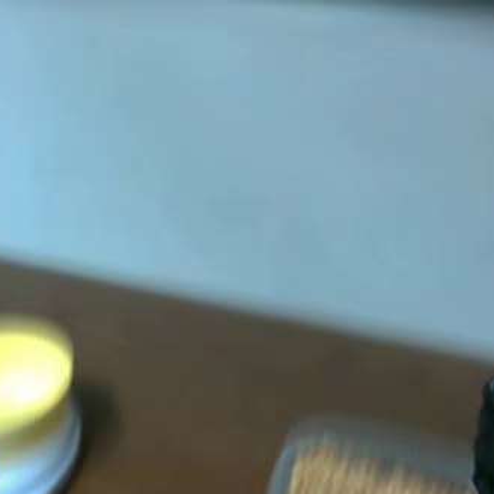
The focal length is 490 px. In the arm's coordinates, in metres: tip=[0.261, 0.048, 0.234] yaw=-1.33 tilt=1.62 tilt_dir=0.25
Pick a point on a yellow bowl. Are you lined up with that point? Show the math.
Yellow bowl: pixel (2, 356)
Going straight down, the gripper lands: below the image
Gap right in the image ~ -0.173 m
Gap up in the image ~ 0.269 m
Image right, in the arm's axes = (cos(yaw), sin(yaw)) = (cos(-1.33), sin(-1.33)) = (0.238, -0.971)
Image up, in the arm's axes = (-sin(yaw), cos(yaw)) = (0.971, 0.238)
Move = gap right * image right + gap up * image up = -0.173 * (0.238, -0.971) + 0.269 * (0.971, 0.238) = (0.220, 0.232) m
Target = tip + move = (0.261, 0.048) + (0.220, 0.232) = (0.481, 0.280) m
Distance to move = sqrt(0.220**2 + 0.232**2) = 0.320 m
Lined up (within 0.02 m)? 0.320 >= 0.02, so no
